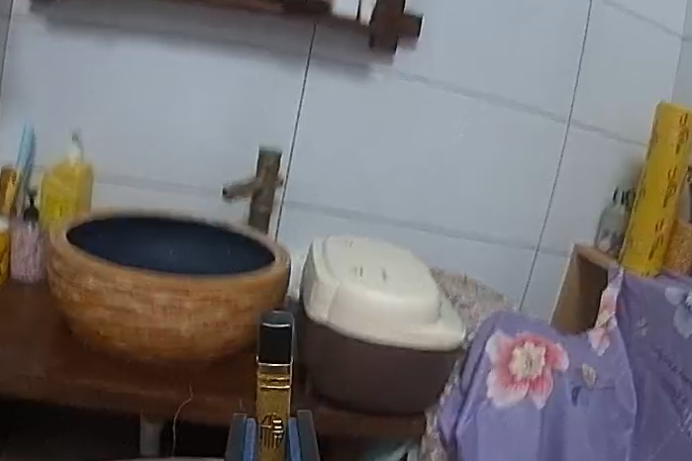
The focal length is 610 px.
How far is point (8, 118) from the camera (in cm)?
110.0
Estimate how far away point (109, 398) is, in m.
0.79
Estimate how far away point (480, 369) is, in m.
0.88
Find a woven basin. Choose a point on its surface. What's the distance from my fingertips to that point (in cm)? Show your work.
Where the fingertips would meet: pixel (270, 434), depth ≈ 13.1 cm
Woven basin: pixel (141, 284), depth ≈ 78.0 cm
Ahead = object depth - fingertip depth = 78.0 - 13.1 = 64.9 cm
Right of the fingertips ≈ -17.0 cm
Down from the fingertips ≈ -2.4 cm
Straight-line distance = sqrt(ahead^2 + right^2 + down^2) = sqrt(64.9^2 + (-17.0)^2 + (-2.4)^2) = 67.1 cm
